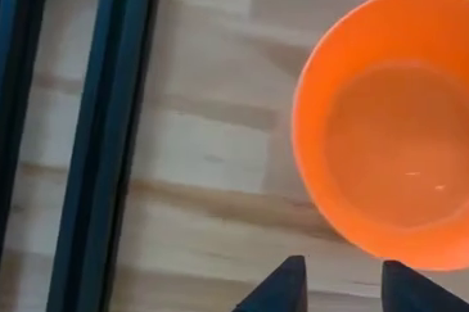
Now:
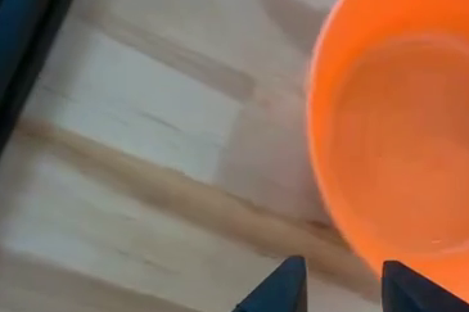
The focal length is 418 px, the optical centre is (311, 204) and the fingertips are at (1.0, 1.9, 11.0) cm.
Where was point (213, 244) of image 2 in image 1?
[274, 236]
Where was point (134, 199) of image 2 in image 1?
[213, 217]
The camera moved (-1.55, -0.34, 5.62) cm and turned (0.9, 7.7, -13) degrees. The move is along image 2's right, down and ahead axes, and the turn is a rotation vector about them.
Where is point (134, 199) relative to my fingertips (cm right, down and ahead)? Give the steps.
Match in image 1: (213, 217)
Lens distortion: small
With the camera's turn undone = (213, 217) rotated by (-0.9, -7.7, 13) degrees = (151, 194)
Shift in x = 151 − 134 = 17 px
Pixels from centre = 151 − 311 = -160 px
Depth = (focal length × move right − pixels from centre × move ahead) ÷ shift = (418 × (-1.55) − (-160) × 5.62) ÷ 17 = (-647.9 − (-899.2)) ÷ 17 = 251.3 ÷ 17 = 14.8 cm
Right of the camera = (x − centre x) × depth ÷ focal length = (134 − 311) × 14.8 ÷ 418 = -6.3 cm
Down from the camera = (y − centre y) × depth ÷ focal length = (199 − 204) × 14.8 ÷ 418 = -0.2 cm
From the fingertips = (right, down, depth) − fingertips = (-6.3, -0.2, 14.8) − (1.0, 1.9, 11.0) = (-7.3, -2.1, 3.8) cm
If I closed now, would that point be between the fingertips? no
